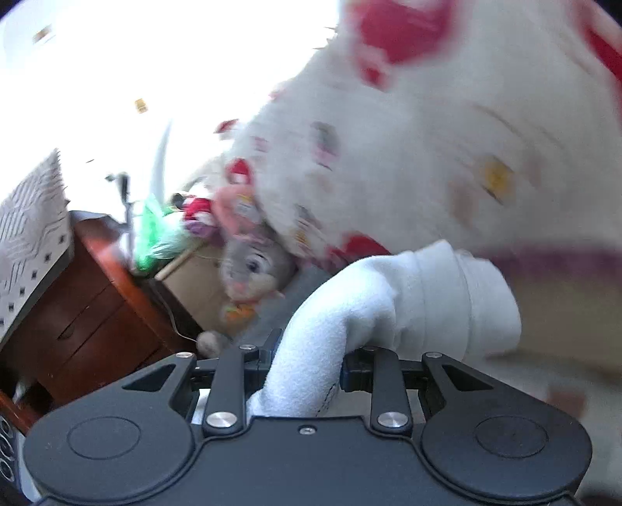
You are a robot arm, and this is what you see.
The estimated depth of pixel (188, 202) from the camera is 0.868 m.
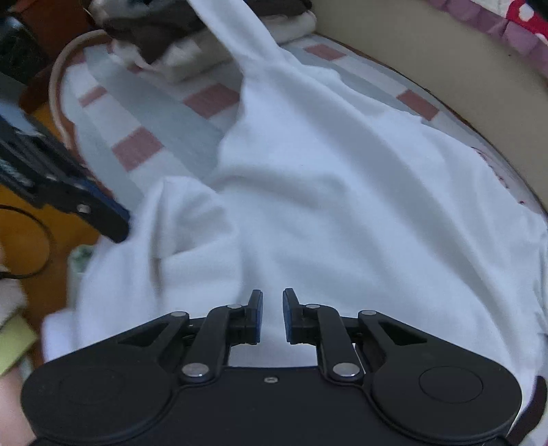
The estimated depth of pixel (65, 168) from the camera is 0.151 m.
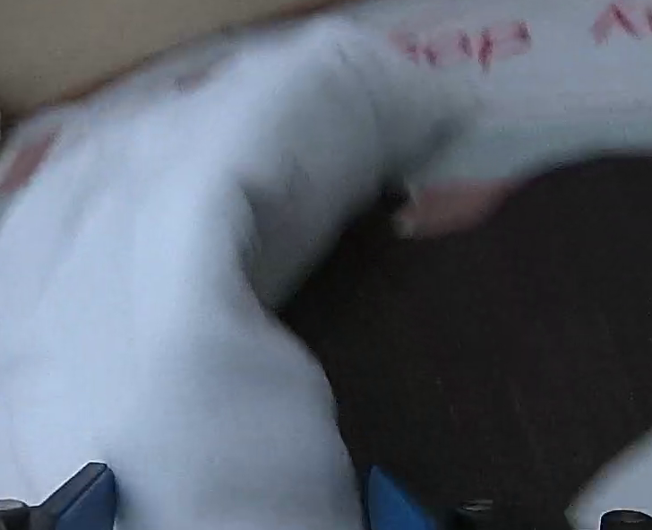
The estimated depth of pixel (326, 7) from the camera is 0.388 m.
